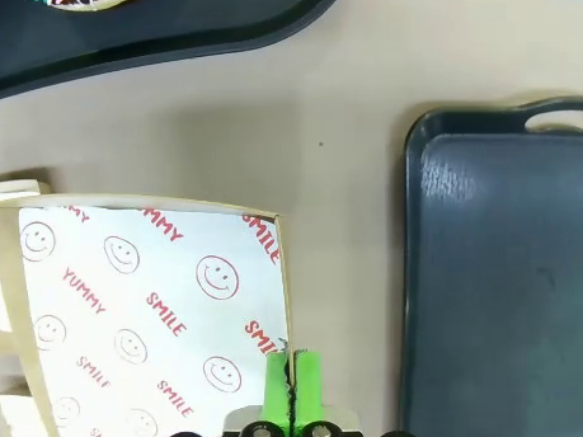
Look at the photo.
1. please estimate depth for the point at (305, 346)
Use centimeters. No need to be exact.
The distance between the lens and the point at (305, 346) is 37 centimeters.
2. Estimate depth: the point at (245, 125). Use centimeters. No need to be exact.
The estimated depth of the point at (245, 125) from the camera is 33 centimeters.
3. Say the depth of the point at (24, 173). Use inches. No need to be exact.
From the lens, the point at (24, 173) is about 13 inches away.
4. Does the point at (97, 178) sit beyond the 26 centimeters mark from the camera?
yes
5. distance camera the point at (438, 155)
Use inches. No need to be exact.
The z-distance from the camera to the point at (438, 155) is 13 inches.
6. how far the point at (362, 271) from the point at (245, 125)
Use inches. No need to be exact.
In the real scene, the point at (362, 271) and the point at (245, 125) are separated by 6 inches, point to point.
